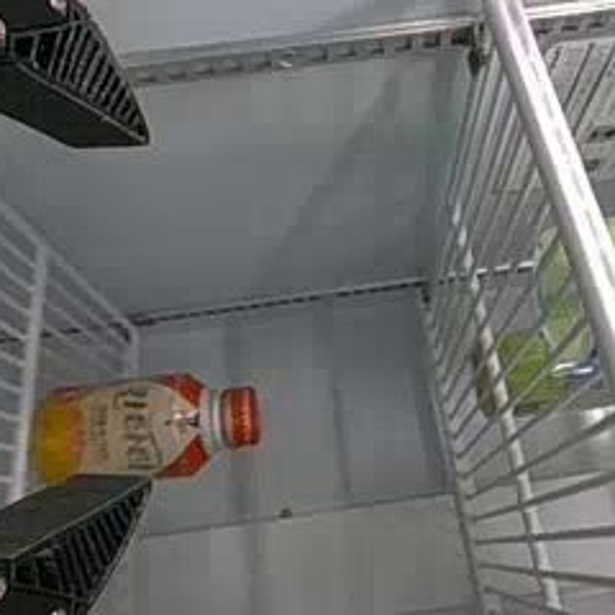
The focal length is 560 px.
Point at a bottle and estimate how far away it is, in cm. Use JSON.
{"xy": [144, 426], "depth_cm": 31.8}
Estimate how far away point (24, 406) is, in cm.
31.9
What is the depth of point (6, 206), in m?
0.327
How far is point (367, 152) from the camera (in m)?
0.345
